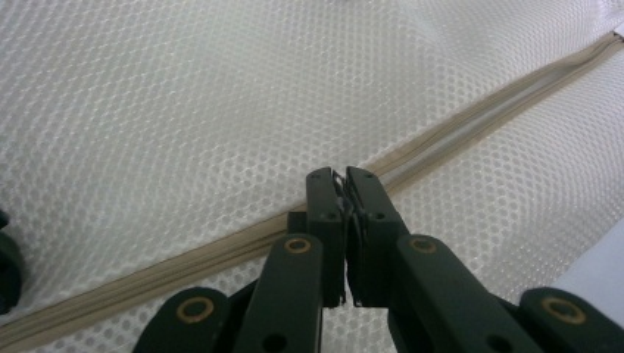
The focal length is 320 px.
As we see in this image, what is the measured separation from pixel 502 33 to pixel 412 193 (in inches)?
4.86

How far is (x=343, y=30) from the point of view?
0.517ft

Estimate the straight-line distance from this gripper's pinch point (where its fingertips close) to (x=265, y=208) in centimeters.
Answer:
2.7

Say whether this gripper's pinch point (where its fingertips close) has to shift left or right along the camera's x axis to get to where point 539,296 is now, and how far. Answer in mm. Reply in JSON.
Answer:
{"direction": "right", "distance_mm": 32}

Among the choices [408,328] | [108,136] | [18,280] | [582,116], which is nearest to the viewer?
[408,328]

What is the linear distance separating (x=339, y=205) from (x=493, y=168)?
92 millimetres

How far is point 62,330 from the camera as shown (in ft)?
0.306

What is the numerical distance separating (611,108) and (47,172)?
0.884ft

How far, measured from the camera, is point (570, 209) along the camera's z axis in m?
0.142

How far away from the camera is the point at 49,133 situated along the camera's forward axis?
0.372ft

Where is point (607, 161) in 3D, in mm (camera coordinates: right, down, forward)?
(147, -8, 158)

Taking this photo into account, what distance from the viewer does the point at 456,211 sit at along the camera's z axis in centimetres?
13.1

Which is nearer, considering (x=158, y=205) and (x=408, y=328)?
(x=408, y=328)

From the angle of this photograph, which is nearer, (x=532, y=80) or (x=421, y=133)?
(x=421, y=133)

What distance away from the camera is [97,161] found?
11.5 centimetres

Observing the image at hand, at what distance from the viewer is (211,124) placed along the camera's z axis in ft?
0.423

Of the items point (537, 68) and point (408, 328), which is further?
point (537, 68)

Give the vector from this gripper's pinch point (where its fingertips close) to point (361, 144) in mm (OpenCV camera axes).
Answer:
(12, -20, 23)

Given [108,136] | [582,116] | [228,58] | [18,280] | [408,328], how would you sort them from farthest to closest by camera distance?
[582,116] → [228,58] → [108,136] → [18,280] → [408,328]

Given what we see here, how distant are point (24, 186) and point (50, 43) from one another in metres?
0.059

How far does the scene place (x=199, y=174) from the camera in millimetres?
120

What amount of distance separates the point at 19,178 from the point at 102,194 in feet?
0.085

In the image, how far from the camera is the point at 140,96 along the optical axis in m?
0.126

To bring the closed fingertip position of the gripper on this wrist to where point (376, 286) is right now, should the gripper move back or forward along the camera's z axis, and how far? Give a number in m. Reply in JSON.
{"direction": "back", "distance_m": 0.036}

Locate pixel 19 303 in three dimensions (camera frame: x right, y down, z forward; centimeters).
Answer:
(-8.6, 3.8, 9.4)

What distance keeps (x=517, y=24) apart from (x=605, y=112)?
70 mm

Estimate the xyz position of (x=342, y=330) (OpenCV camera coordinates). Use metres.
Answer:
(0.009, 0.043, 0.090)
